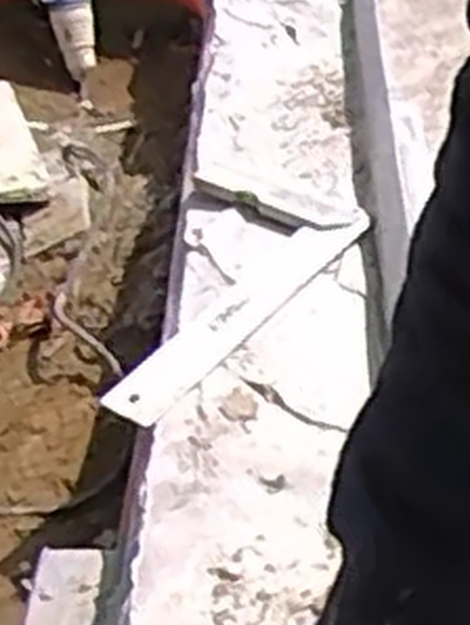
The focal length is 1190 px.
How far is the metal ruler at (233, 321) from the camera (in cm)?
80.0
